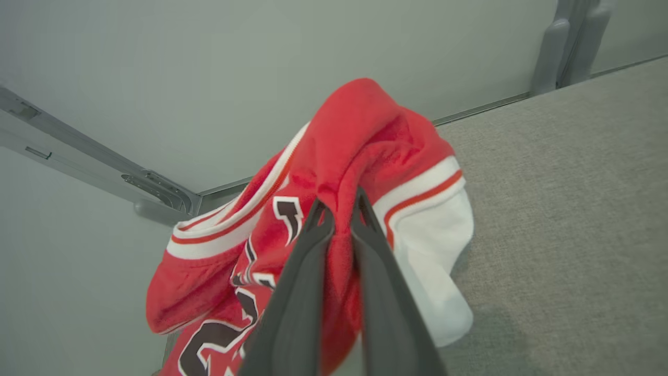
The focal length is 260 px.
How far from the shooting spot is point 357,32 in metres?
0.407

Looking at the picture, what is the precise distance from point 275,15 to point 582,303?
0.463 meters

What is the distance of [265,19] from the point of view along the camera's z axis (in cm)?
38.4

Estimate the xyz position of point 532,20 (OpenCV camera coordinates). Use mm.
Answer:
(322, -258, 397)

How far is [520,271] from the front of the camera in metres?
0.159

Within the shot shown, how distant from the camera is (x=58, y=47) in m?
0.398

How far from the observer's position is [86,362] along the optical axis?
429mm

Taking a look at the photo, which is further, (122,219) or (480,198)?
(122,219)

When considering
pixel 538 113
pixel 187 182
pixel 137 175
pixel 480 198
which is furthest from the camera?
pixel 187 182

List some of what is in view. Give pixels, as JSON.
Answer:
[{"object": "shirt", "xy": [365, 130]}]

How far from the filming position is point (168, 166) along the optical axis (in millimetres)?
680

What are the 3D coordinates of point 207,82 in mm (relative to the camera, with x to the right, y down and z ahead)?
(-235, -182, 474)

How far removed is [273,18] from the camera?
38.3 centimetres

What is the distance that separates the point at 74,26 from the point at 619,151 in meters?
0.680

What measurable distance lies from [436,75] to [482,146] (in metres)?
0.313

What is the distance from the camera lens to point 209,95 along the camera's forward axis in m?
0.498

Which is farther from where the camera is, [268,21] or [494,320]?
[268,21]

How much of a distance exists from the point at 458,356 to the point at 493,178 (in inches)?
5.08
